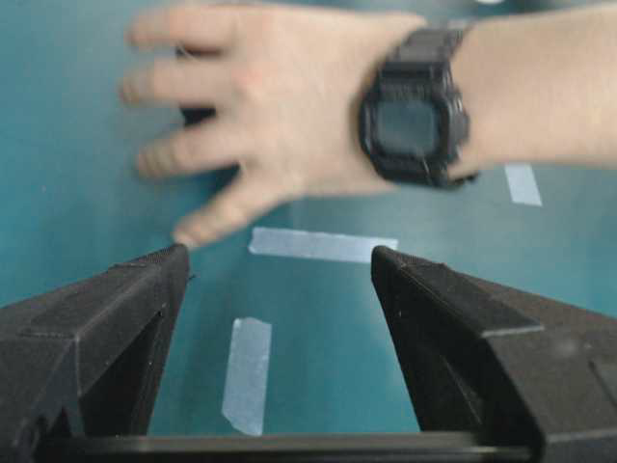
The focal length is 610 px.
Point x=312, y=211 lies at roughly 13.6 in from the camera.
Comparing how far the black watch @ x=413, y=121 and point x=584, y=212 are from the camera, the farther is point x=584, y=212.
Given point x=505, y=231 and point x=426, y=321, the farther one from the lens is point x=505, y=231.
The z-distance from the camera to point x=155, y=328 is 5.1 in.
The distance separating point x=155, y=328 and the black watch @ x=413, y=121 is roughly 5.0 in.
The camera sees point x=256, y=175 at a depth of 10.4 in.
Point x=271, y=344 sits 11.3 in from the camera.
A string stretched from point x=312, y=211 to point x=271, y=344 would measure 3.5 in.
